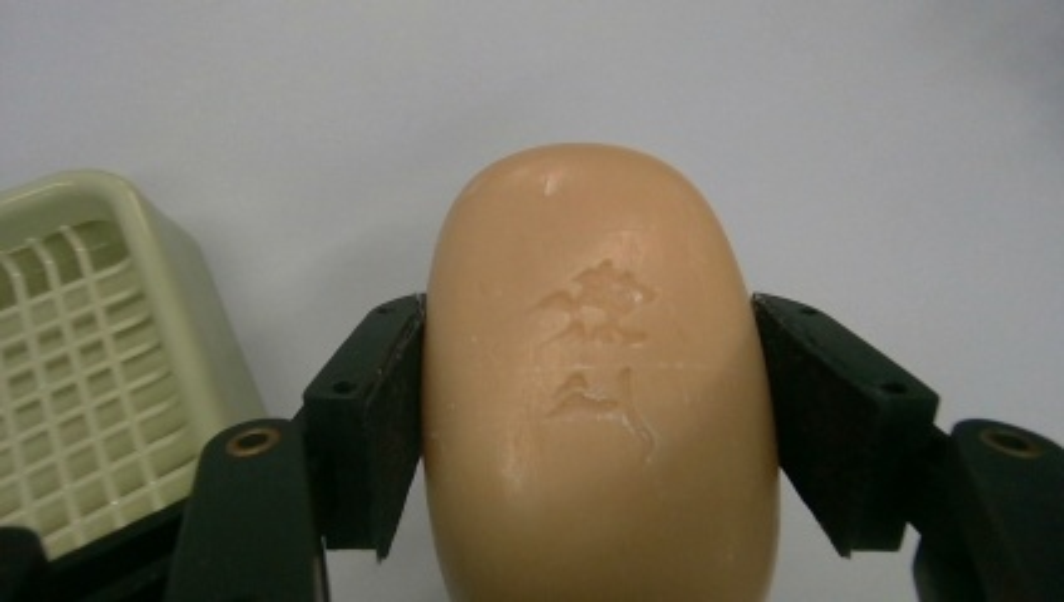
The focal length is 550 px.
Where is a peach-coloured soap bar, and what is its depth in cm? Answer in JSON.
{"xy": [601, 445], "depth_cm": 7.3}
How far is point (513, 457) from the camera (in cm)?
7.3
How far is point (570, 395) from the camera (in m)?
0.075
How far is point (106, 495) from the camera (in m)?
0.134
